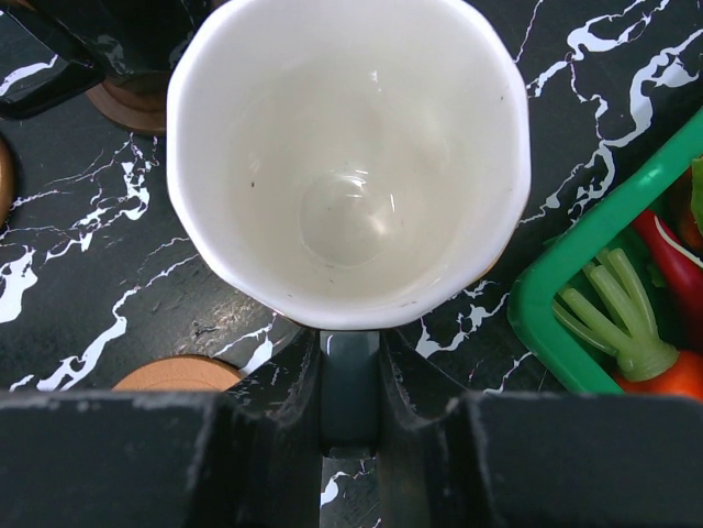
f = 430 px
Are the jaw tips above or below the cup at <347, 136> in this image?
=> In the image, the jaw tips are below the cup at <347, 136>.
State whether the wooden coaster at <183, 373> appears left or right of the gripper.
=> Left!
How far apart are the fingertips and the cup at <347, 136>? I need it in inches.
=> approx 2.7 in
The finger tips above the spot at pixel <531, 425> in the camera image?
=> Yes.
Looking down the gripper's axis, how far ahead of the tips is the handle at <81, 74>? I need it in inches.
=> It's 3.7 in.
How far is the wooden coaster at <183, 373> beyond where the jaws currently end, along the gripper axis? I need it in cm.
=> Something like 1.0 cm.
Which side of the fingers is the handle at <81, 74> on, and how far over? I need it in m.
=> Best guess: 0.111 m left.
